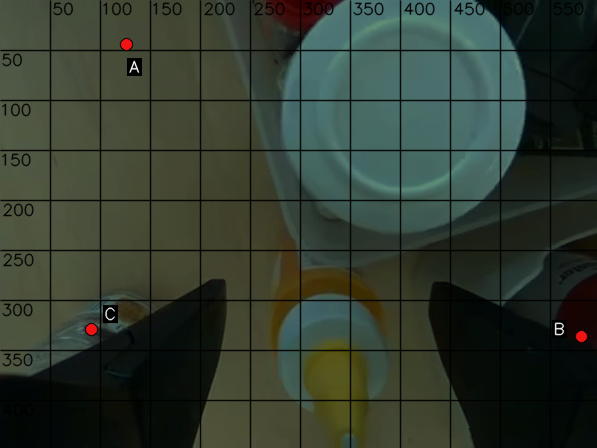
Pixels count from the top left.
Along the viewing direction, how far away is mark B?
approximately 12.4 cm

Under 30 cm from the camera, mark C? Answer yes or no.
yes

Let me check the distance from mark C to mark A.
approximately 12.1 cm

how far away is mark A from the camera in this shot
approximately 17.3 cm

